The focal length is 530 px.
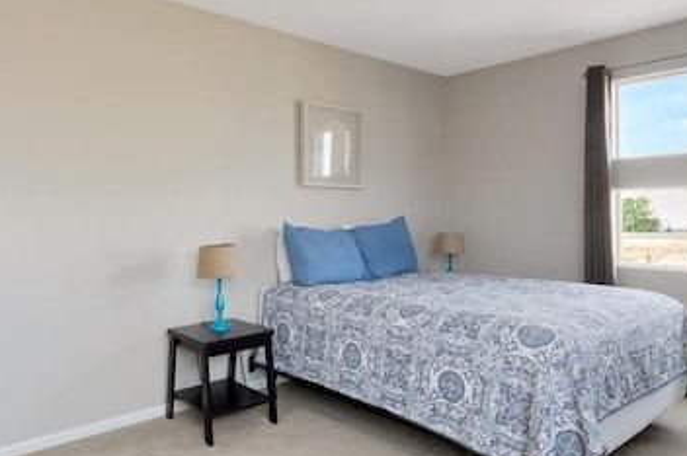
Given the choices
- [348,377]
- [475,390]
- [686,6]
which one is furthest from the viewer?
[686,6]

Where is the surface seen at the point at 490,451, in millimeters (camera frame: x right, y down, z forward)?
(610, 937, 2325)

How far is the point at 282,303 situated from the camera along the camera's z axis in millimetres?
3500

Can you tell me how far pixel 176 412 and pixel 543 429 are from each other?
2.11 meters

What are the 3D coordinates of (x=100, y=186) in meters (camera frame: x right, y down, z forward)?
(-1.37, -0.24, 2.91)

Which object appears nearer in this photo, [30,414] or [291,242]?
[30,414]

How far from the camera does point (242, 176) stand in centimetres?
360

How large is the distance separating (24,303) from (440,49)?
350 cm

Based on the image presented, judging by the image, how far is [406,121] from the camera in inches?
192

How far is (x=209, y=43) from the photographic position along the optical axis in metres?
3.38

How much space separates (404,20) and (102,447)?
3225 millimetres

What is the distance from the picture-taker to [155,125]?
3.13 metres

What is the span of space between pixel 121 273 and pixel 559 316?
231 cm

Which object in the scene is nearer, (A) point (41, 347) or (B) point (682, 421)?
(A) point (41, 347)

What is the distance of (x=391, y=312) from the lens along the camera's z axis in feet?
9.52

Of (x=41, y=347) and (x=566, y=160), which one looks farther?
(x=566, y=160)

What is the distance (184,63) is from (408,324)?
2.08 m

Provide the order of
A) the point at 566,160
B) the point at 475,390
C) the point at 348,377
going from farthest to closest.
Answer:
the point at 566,160
the point at 348,377
the point at 475,390

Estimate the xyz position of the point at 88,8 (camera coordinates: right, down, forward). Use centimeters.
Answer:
(-142, -122, 283)

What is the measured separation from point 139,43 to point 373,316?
6.86 ft

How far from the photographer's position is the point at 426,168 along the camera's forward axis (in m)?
5.08

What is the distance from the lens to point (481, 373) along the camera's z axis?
94.3 inches

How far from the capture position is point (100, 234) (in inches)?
115
